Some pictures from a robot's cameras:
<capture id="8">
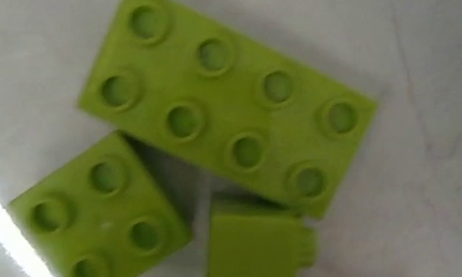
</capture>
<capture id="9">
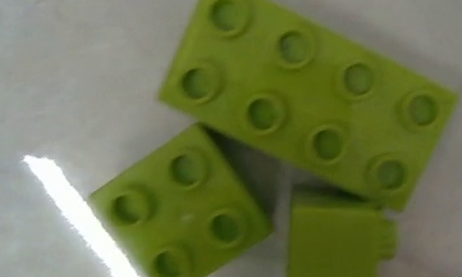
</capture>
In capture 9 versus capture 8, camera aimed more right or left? left
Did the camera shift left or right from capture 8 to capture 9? left
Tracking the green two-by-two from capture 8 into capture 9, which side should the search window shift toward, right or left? right
